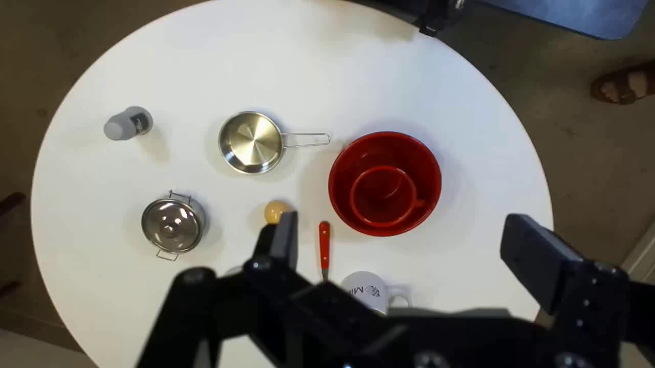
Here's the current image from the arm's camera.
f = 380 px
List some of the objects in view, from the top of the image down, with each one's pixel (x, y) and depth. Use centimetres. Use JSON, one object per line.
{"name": "gray bottle", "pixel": [134, 121], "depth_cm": 54.4}
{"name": "small metal frying pan", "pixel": [250, 142], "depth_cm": 57.1}
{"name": "red bowl", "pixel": [404, 152], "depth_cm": 54.3}
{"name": "red cup", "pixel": [384, 196], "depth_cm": 59.0}
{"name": "yellow ball", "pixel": [274, 210], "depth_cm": 58.6}
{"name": "small metal pot", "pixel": [175, 223], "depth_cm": 59.9}
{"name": "red handled knife", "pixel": [324, 227], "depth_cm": 61.5}
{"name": "white mug", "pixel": [367, 287], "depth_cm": 61.0}

